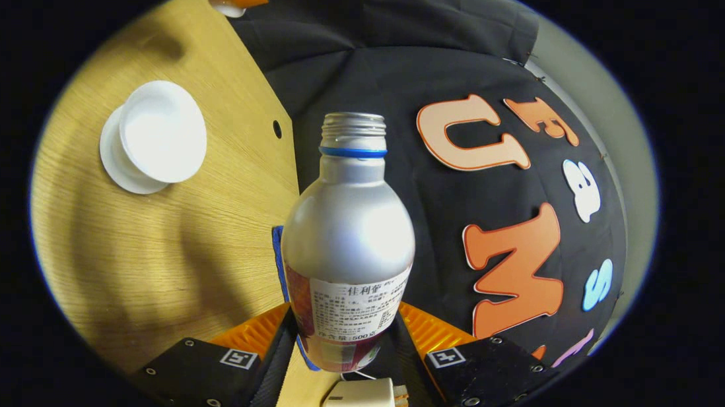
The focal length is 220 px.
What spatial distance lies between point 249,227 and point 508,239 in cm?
48.5

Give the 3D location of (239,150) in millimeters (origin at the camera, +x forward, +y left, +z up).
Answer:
(267, 180, 93)

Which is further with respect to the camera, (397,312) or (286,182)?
(286,182)

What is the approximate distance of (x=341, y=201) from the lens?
3.04 inches

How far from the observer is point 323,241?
0.073m

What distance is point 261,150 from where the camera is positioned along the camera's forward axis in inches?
13.44

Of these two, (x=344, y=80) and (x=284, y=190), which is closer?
(x=284, y=190)

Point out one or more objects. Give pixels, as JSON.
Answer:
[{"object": "water bottle", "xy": [348, 230]}]

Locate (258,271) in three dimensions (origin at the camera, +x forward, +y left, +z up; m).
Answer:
(0.240, 0.135, -0.101)

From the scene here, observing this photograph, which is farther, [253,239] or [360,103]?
[360,103]

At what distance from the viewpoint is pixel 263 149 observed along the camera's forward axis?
1.146 ft

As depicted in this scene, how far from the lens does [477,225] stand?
0.396 m

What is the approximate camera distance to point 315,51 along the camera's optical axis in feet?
1.671

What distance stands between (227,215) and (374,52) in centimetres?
65.4

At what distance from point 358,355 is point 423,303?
0.325m

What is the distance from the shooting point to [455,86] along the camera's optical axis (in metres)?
0.482

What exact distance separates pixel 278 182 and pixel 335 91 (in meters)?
0.351

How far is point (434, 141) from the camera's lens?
0.464 metres
